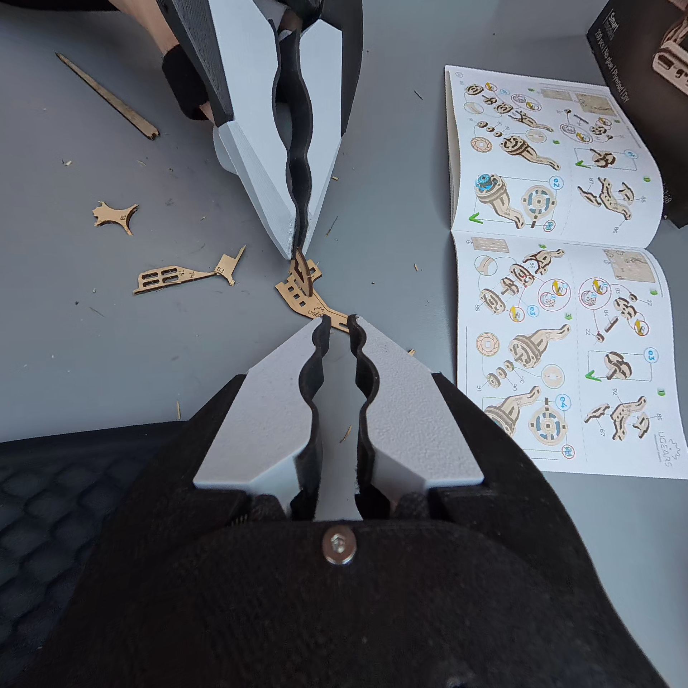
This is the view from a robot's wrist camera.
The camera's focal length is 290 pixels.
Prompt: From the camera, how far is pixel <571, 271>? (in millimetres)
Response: 189

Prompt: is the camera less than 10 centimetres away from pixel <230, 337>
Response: no

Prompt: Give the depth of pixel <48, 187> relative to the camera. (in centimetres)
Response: 18.6

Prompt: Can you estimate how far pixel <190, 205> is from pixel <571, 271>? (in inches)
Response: 10.0

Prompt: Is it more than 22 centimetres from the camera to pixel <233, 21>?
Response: no

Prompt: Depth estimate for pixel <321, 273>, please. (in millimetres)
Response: 182

